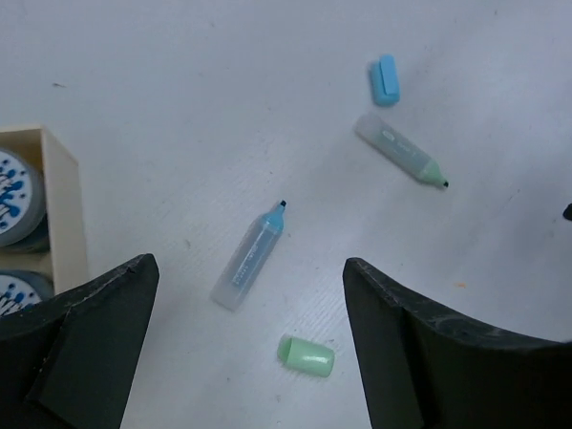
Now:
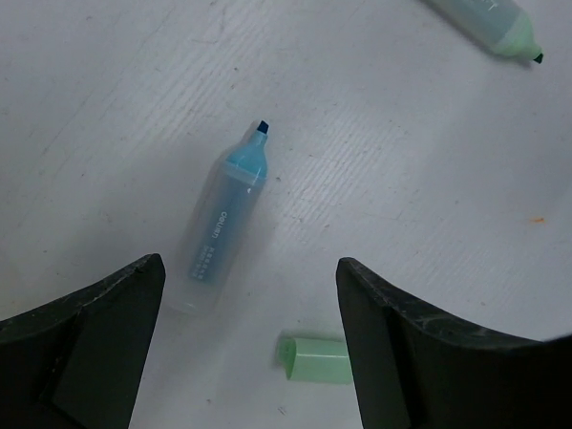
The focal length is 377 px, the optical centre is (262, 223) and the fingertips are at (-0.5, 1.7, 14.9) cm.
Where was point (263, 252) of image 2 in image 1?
[276, 278]
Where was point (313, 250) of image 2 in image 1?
[308, 282]
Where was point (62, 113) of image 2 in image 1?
[175, 184]
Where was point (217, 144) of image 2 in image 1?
[256, 210]
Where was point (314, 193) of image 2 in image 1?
[310, 247]
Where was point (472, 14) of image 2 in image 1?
[403, 158]
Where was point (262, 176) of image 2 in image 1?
[280, 229]
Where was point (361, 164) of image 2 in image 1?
[340, 233]
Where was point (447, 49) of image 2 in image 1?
[391, 175]
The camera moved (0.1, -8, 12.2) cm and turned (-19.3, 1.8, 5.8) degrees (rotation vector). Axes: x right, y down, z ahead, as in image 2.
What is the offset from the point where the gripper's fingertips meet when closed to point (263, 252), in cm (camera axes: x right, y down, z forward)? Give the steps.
Match in image 1: (276, 278)
Lens distortion: small
Without the rotation = (276, 278) rotated by (19.3, -1.8, -5.8) degrees = (263, 149)
Shift in y = 149 − 252 = -103 px
Pixels from centre = 149 − 223 = -74 px
Depth = (focal length × move down − pixels from centre × move ahead) / shift = (377 × (-8) − (-74) × 12.2) / (-103) = (-3016 − (-902.8)) / (-103) = -2113.2 / (-103) = 20.5 cm
Right of the camera = (x − centre x) × depth / focal length = (263 − 262) × 20.5 / 377 = 0.1 cm
Down from the camera = (y − centre y) × depth / focal length = (252 − 223) × 20.5 / 377 = 1.6 cm
Offset = (right, down, depth) − fingertips = (0.1, 1.6, 20.5) − (-0.5, 1.7, 14.9) = (0.6, -0.1, 5.6) cm
Would the fingertips close on that exact spot? no
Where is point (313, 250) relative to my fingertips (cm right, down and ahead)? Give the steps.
Match in image 1: (308, 282)
Lens distortion: small
Without the rotation = (308, 282) rotated by (19.3, -1.8, -5.8) degrees = (295, 150)
Shift in y = 150 − 250 = -100 px
Pixels from centre = 150 − 223 = -73 px
Depth = (focal length × move down − pixels from centre × move ahead) / shift = (377 × (-8) − (-73) × 12.2) / (-100) = (-3016 − (-890.6)) / (-100) = -2125.4 / (-100) = 21.3 cm
Right of the camera = (x − centre x) × depth / focal length = (313 − 262) × 21.3 / 377 = 2.9 cm
Down from the camera = (y − centre y) × depth / focal length = (250 − 223) × 21.3 / 377 = 1.5 cm
Offset = (right, down, depth) − fingertips = (2.9, 1.5, 21.3) − (-0.5, 1.7, 14.9) = (3.4, -0.2, 6.4) cm
Would the fingertips close on that exact spot? no
